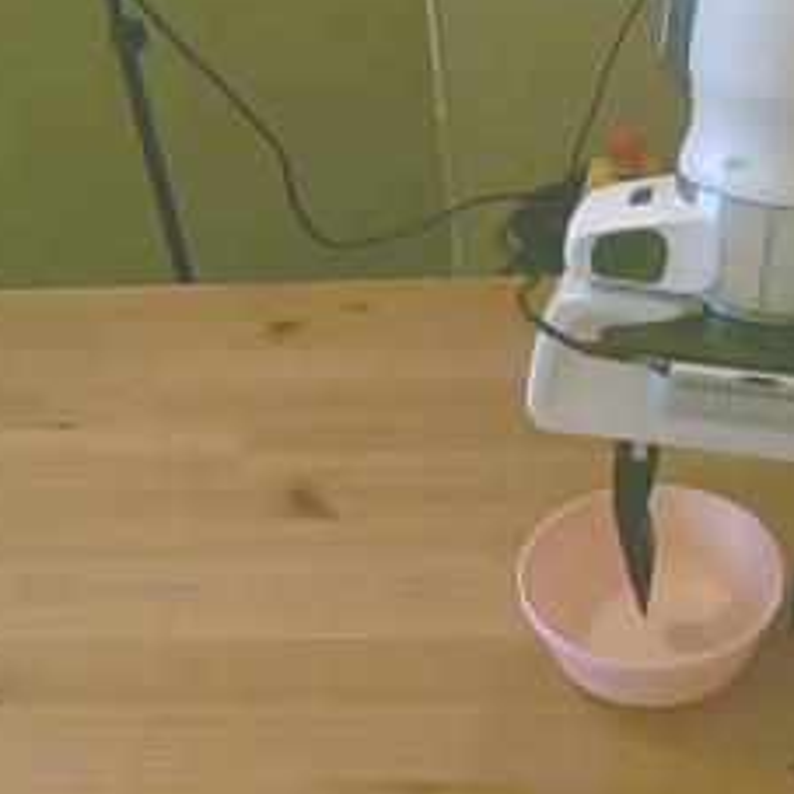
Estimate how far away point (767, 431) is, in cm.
60.8
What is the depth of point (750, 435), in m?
0.609
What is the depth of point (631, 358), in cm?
60.2
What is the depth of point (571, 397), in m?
0.613
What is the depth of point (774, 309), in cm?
55.7
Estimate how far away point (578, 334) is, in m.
0.599
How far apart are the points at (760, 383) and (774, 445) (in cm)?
3.1
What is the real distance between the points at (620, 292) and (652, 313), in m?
0.016
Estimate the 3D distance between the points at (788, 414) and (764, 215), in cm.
10.3
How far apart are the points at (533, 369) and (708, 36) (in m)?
0.163
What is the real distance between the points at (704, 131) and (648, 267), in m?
0.059
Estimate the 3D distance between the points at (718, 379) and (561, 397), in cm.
7.0
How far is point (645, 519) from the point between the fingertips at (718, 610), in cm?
6.6
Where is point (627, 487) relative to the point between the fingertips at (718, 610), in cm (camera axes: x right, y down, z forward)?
-4.5, -6.2, -3.4
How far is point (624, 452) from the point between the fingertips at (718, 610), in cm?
10.0
